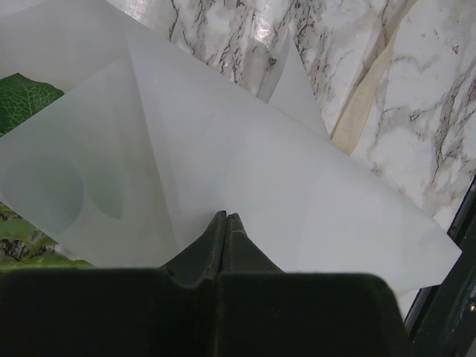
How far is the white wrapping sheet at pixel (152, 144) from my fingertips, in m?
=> 0.057
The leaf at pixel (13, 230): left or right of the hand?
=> left
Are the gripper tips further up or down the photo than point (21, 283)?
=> up
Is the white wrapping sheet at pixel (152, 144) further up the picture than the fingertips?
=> yes
